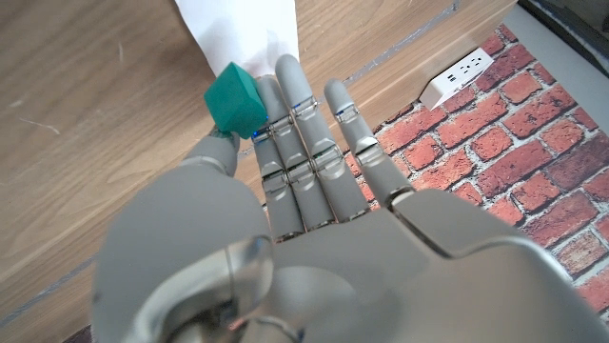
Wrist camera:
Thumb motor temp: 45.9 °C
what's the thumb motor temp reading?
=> 45.9 °C
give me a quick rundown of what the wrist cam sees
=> A grey robotic hand with jointed fingers fills much of the view, with a wood-grain surface behind it. There's a teal block by the thumb and fingertips and a white sheet beyond it. Off to the right are a red brick-patterned surface and a white power outlet unit.
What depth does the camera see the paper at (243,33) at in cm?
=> Along the camera's viewing axis, the paper at (243,33) is 16.0 cm out.
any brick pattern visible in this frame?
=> Yes, on the right side.
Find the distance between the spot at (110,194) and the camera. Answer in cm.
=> The camera is separated from the spot at (110,194) by 22.5 cm.
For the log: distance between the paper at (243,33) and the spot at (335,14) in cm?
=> Going straight from the paper at (243,33) to the spot at (335,14) covers 9.4 cm.
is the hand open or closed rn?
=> It's partly closed, with the thumb and fingers around the teal block.
